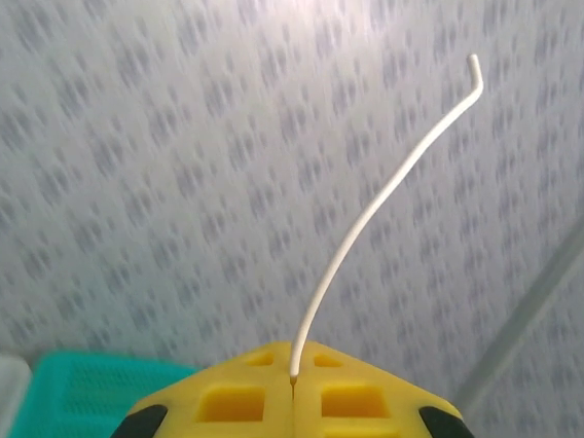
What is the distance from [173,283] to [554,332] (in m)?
0.78

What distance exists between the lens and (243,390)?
0.234ft

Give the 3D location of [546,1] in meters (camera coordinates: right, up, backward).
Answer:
(0.391, 0.334, -0.613)

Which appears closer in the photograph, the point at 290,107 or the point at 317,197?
the point at 290,107

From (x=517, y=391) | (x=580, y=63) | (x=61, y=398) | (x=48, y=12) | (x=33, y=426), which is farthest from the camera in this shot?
(x=517, y=391)

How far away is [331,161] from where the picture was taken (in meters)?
0.64

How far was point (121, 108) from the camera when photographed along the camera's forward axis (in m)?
0.53

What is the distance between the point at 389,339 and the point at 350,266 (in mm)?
224

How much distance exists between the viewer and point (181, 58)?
0.52m

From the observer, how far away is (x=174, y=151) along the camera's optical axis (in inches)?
22.55

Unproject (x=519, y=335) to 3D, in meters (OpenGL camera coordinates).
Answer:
(0.507, -0.260, -0.901)

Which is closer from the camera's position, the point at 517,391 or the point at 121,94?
the point at 121,94

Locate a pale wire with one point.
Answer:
(382, 194)

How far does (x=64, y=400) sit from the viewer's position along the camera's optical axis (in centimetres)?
62.8

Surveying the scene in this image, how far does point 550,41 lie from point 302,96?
420 millimetres

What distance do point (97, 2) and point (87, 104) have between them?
0.12m

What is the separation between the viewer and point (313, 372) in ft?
0.25

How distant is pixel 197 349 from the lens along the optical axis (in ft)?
2.42
